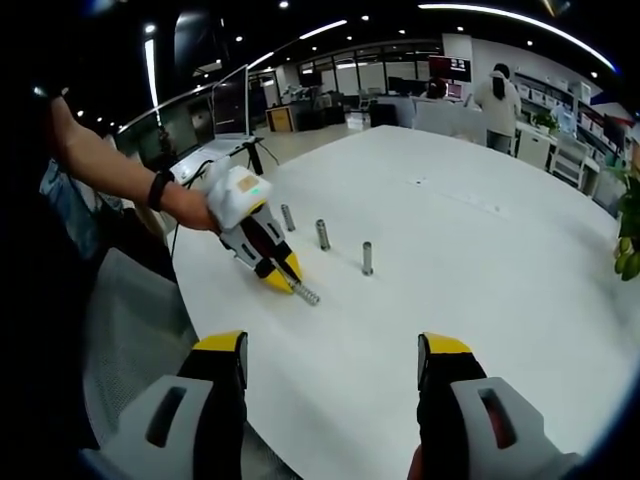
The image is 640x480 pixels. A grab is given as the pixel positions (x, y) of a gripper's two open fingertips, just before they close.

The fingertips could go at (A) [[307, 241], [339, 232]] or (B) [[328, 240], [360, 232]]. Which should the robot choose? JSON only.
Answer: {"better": "A", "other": "finger_hits_object"}

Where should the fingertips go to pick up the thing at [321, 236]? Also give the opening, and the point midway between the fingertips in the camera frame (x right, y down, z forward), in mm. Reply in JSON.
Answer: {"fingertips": [[305, 240], [340, 233]], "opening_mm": 58, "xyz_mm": [-8, -12, 347]}

